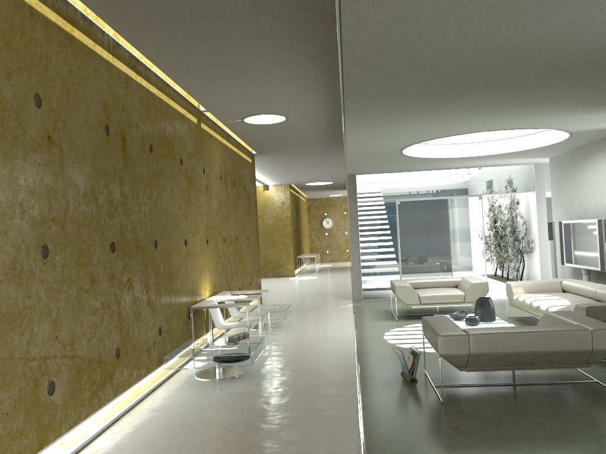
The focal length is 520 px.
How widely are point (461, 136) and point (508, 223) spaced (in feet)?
16.4

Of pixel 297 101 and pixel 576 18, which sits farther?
pixel 297 101

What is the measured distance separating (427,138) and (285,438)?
4.72 meters

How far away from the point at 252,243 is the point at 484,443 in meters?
7.83

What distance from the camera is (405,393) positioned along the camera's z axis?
4700mm

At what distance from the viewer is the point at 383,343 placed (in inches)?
270

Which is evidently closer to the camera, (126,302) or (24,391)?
(24,391)

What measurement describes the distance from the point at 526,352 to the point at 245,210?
6.84 metres

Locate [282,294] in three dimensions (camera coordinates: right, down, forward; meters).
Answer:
(-0.52, 1.70, 13.27)

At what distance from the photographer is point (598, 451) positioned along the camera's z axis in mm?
3321

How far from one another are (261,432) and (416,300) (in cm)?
498

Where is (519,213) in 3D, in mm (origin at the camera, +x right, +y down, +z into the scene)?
(4973, -320, 12066)

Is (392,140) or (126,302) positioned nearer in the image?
(126,302)

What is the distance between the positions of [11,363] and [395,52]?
10.3ft

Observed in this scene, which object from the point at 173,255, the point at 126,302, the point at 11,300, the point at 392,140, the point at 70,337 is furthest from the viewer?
the point at 392,140

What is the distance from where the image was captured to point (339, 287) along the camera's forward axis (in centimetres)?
1426

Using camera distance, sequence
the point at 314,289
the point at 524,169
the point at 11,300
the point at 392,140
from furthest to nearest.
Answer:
the point at 314,289, the point at 524,169, the point at 392,140, the point at 11,300

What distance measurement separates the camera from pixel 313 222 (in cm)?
2648

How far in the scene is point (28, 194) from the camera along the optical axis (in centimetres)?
332

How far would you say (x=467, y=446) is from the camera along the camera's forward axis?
11.5 feet

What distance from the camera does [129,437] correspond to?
13.1ft

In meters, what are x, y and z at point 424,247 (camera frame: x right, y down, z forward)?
(2.57, 0.43, 11.10)

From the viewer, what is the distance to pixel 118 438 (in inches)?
156
